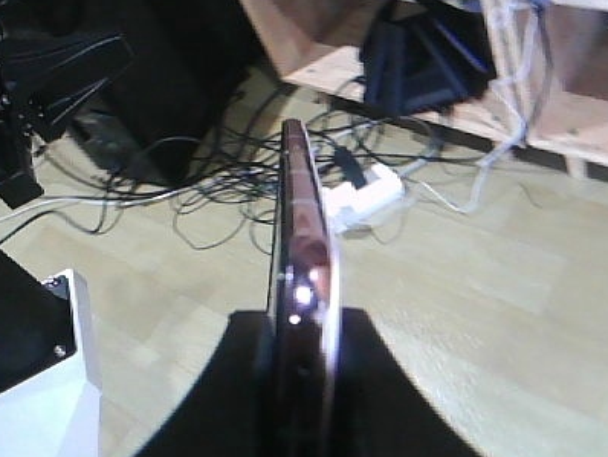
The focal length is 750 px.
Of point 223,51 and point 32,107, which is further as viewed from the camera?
point 223,51

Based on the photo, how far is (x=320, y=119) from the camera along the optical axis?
172.5cm

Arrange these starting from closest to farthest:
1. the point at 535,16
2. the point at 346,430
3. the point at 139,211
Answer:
the point at 346,430
the point at 535,16
the point at 139,211

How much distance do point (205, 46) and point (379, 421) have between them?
5.632 ft

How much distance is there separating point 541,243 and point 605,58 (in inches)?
14.43

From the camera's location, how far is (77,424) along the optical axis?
577mm

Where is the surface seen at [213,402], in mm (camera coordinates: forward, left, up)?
(88, 10, -20)

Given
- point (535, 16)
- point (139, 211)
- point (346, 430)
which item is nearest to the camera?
point (346, 430)

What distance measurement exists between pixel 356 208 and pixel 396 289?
0.629 feet

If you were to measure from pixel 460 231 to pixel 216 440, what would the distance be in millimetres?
1384

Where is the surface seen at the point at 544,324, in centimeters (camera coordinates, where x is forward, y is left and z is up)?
(127.6, -39.7, -15.9)

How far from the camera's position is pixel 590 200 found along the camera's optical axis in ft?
4.507

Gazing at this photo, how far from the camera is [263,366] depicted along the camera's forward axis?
0.320ft

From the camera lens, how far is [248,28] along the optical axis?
184.0 centimetres

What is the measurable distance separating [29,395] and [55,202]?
54.19 inches

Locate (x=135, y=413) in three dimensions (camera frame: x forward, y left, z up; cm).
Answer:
(145.6, 32.0, -34.9)

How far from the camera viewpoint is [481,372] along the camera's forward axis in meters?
1.267

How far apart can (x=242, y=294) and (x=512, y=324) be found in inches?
20.85

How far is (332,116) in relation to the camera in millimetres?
1717

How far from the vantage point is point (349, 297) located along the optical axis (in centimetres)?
144.9

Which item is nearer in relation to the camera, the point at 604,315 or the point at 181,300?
the point at 604,315

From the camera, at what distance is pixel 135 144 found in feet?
5.357

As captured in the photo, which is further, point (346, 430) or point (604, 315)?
point (604, 315)
